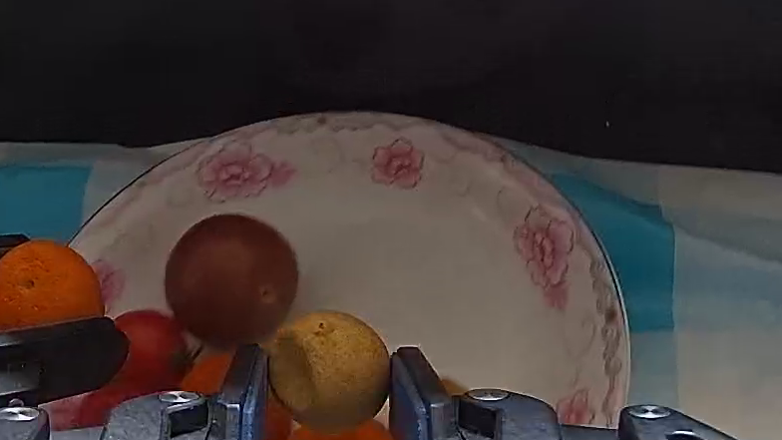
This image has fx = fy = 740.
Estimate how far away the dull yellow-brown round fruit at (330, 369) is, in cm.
14.6
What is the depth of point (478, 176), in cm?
24.6
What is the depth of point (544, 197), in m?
0.227
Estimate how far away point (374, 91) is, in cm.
26.1
